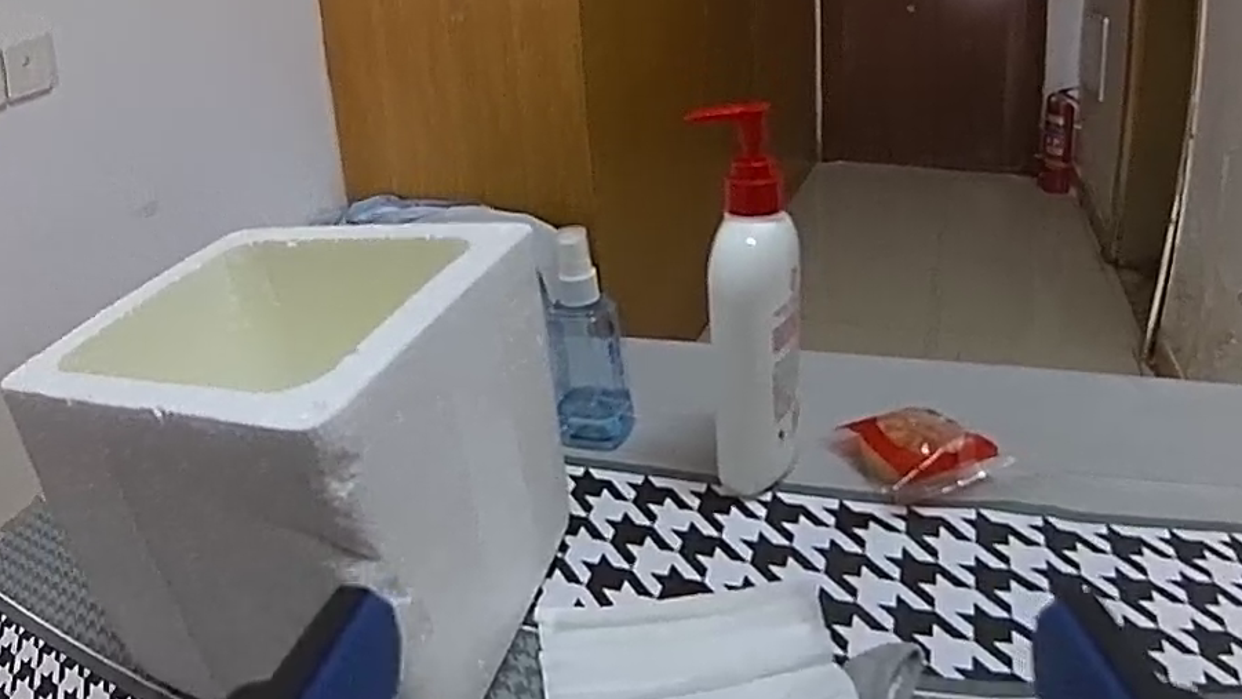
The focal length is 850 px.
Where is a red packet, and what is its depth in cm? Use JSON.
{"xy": [911, 450], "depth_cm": 43.6}
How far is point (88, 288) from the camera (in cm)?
105.4
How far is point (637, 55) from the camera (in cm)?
165.5
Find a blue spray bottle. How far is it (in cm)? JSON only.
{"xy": [589, 349], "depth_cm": 47.0}
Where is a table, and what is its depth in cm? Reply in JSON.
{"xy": [1125, 501], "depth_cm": 41.7}
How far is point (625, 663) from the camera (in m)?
0.330
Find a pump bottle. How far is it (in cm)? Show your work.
Location: (756, 359)
Opposite edges: (706, 301), (801, 292)
Size in pixels = √((801 - 706)² + (301 - 292)²) = 95 px
True size ≈ 4.7 cm
Depth = focal length · true size / size in pixels = 850 · 4.7 / 95 = 42.1 cm
